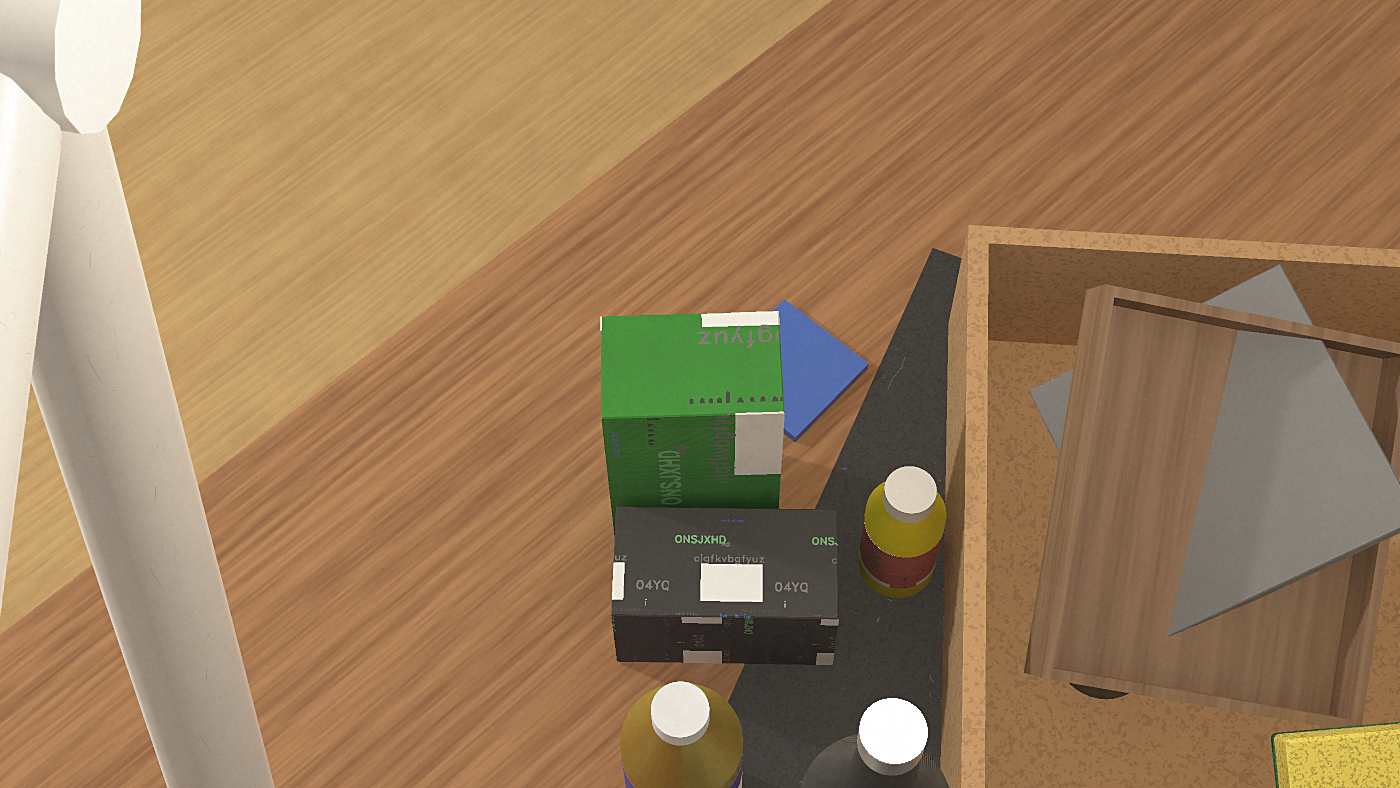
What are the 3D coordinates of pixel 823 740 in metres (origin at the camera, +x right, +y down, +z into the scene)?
(0.073, 0.206, 1.195)

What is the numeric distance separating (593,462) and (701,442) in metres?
0.171

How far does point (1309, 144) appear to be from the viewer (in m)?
1.396

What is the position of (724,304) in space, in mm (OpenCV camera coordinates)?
(16, -60, 1339)

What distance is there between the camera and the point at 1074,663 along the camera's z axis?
3.654 ft

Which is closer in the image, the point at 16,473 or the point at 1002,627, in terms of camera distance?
the point at 16,473

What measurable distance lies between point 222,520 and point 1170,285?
610 millimetres

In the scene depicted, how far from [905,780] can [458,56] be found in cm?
168.9

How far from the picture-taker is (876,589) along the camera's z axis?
123.7 centimetres

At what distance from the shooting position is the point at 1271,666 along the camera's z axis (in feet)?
3.707

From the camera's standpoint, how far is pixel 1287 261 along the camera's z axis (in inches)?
47.67

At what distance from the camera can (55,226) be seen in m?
0.663

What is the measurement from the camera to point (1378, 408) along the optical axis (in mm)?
1142

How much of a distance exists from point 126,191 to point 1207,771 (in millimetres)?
1589

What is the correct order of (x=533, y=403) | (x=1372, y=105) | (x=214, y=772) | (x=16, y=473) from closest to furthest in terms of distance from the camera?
1. (x=16, y=473)
2. (x=214, y=772)
3. (x=533, y=403)
4. (x=1372, y=105)

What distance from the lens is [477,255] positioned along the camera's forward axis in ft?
7.572

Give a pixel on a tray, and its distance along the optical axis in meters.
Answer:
(1148, 517), 1.124 meters

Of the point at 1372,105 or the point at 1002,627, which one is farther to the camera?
the point at 1372,105
